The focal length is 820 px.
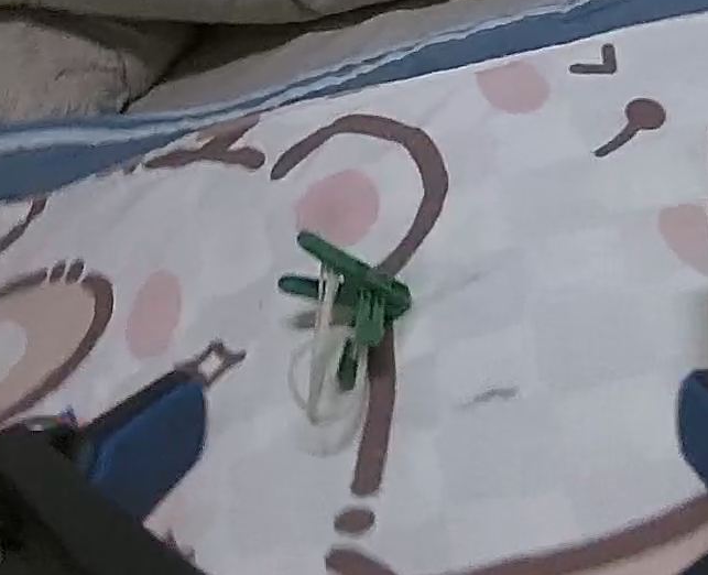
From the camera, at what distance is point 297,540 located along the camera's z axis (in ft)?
0.906

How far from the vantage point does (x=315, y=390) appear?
1.074ft

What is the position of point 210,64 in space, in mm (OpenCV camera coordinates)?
(-118, -177, 638)

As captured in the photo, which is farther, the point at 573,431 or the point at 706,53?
the point at 706,53

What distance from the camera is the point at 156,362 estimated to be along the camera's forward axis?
1.237ft

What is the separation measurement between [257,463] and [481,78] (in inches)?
8.40

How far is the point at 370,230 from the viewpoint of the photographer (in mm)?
370

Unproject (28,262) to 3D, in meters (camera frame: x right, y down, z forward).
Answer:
(-0.195, -0.010, 0.462)

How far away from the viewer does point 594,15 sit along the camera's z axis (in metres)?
0.416

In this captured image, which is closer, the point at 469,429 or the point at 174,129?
the point at 469,429

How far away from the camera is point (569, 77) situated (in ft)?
1.215

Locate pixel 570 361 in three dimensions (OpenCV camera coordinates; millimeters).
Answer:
(77, 27, 285)

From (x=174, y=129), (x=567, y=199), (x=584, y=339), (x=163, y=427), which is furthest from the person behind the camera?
(x=174, y=129)

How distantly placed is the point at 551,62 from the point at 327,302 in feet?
0.549

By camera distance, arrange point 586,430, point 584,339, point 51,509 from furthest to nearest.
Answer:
1. point 584,339
2. point 586,430
3. point 51,509

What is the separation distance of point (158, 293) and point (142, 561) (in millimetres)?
346

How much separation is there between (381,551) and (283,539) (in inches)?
1.52

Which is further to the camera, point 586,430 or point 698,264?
point 698,264

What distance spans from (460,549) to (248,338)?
15.2cm

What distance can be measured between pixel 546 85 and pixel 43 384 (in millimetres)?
289

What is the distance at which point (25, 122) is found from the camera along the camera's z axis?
545mm

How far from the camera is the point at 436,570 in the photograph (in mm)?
247

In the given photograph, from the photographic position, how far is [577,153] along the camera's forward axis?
0.346m
